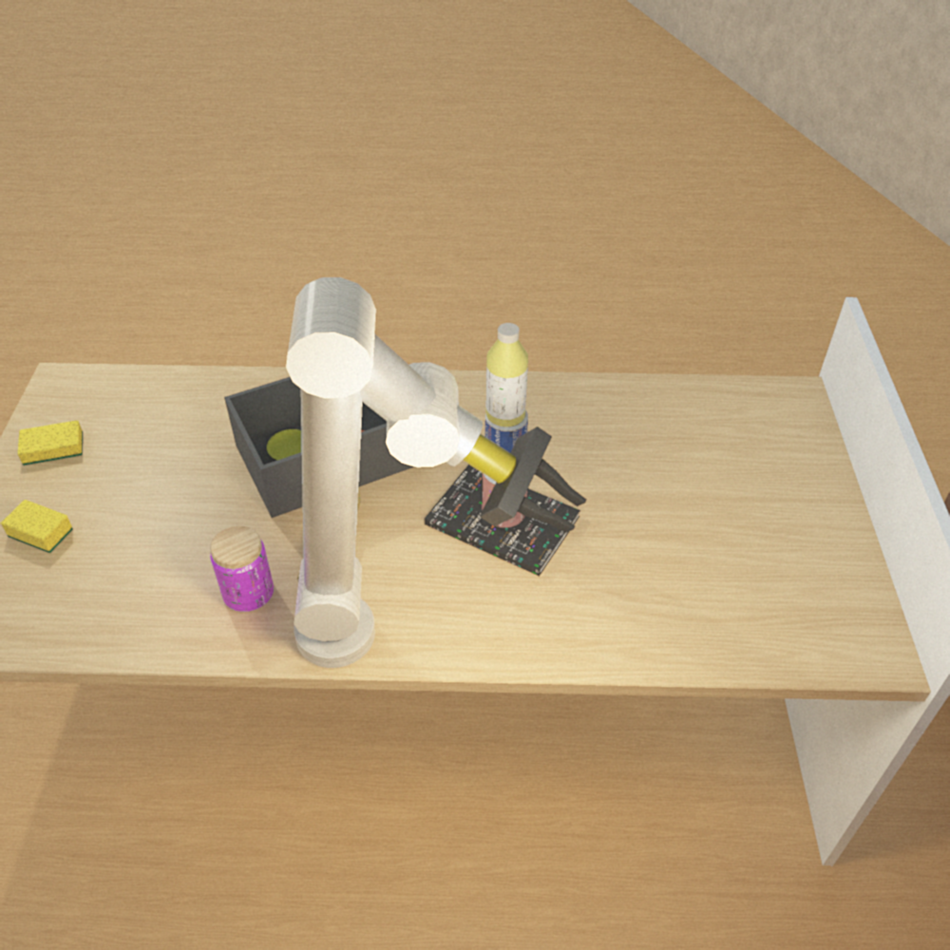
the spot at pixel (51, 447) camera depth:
5.7 feet
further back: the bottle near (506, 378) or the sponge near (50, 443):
the sponge
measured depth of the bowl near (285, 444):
5.8 feet
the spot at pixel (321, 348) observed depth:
3.4 feet
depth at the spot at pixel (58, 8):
15.8 feet
